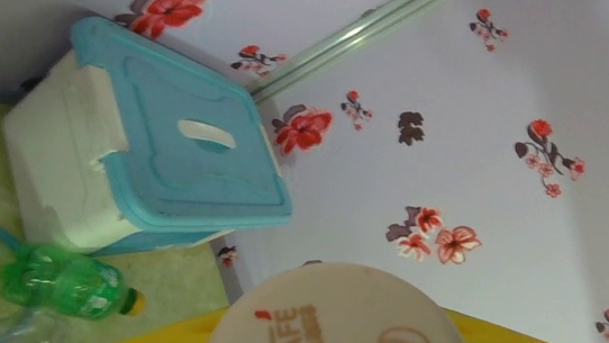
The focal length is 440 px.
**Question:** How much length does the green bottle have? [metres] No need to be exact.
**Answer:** 0.16

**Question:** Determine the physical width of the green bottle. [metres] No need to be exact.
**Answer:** 0.06

